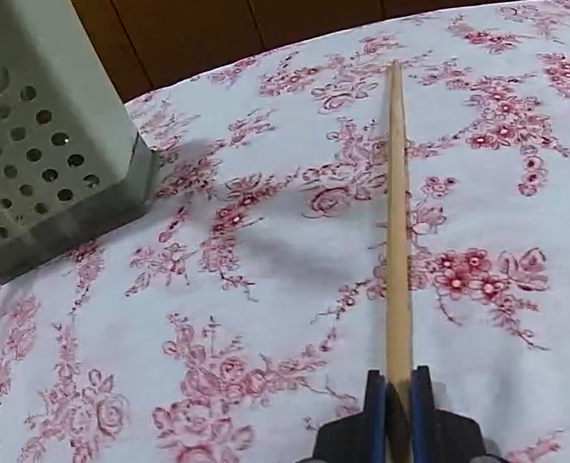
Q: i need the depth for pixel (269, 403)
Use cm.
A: Approximately 13.6 cm
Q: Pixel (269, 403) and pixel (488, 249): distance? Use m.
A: Approximately 0.092 m
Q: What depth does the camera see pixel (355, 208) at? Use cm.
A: Approximately 18.1 cm
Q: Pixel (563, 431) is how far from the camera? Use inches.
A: Approximately 3.8 in
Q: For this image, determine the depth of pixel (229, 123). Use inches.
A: Approximately 10.4 in
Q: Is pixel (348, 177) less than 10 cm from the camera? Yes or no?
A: No
